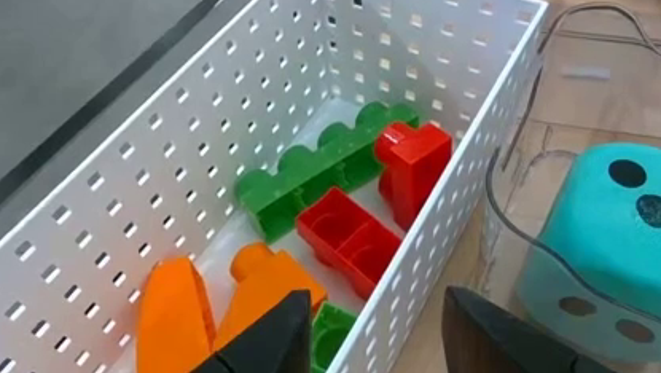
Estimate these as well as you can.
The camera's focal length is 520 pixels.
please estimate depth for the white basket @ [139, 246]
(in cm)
26.9 centimeters.
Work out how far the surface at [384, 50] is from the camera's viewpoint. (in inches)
13.4 inches.
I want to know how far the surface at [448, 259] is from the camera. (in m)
0.300 meters.
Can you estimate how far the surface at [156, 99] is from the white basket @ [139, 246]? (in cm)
7.8 centimeters.
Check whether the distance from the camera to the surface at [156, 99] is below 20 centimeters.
Nope.
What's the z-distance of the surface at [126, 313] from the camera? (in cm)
27.9 centimeters.
